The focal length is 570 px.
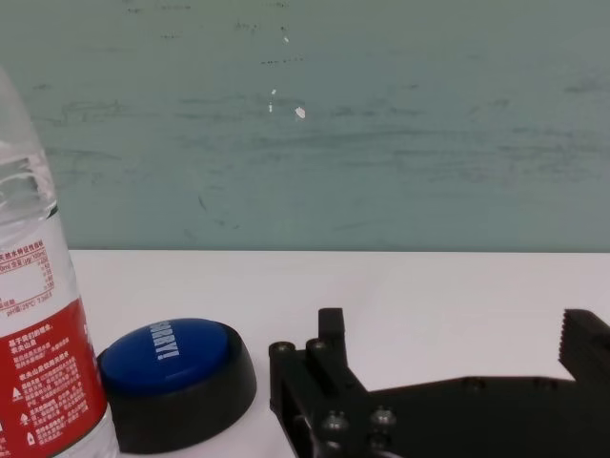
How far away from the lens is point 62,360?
22.2cm

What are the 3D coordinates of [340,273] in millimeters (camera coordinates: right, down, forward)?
(22, 30, 467)

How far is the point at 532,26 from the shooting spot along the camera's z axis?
16.33 inches

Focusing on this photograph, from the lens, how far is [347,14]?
17.55 inches

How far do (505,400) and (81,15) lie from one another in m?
0.509

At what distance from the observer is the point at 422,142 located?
0.464 metres

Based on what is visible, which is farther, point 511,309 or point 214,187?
point 214,187

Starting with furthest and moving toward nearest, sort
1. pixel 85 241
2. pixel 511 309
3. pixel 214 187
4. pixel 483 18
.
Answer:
pixel 85 241, pixel 214 187, pixel 483 18, pixel 511 309

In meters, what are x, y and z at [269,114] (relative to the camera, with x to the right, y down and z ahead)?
(-0.038, -0.104, 0.491)

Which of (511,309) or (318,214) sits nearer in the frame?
(511,309)

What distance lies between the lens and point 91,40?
0.511m

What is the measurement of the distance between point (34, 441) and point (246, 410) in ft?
0.374

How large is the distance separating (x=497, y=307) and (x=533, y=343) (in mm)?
49

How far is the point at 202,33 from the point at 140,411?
326 mm

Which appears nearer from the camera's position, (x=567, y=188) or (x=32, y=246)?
(x=32, y=246)

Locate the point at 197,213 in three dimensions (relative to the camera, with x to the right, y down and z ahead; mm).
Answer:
(-109, -22, 544)

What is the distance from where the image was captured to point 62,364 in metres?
0.222

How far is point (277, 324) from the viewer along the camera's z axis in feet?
1.292

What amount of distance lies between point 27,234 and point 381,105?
1.041 feet

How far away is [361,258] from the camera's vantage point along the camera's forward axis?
0.492m

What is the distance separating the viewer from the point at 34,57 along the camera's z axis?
53.2 centimetres

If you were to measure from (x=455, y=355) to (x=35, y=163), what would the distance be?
0.242 m

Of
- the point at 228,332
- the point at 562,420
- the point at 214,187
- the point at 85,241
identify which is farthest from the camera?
the point at 85,241
